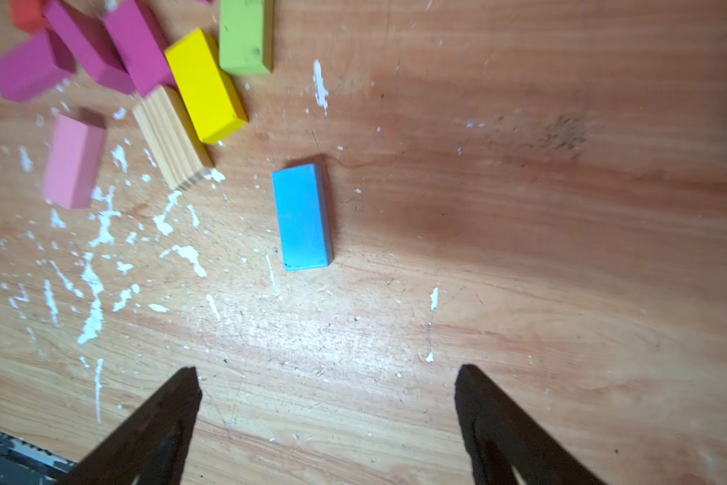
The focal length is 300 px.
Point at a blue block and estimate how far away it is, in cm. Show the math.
Pixel: (303, 215)
Edge pixels: (278, 221), (327, 214)
Span in the image = √((327 - 278)² + (221 - 214)²) = 49 px
Actual span ≈ 3.1 cm
Depth = focal length · actual span / span in the image = 300 · 3.1 / 49 = 19.0 cm
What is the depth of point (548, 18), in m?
0.159
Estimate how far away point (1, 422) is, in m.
0.270
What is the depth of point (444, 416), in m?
0.178
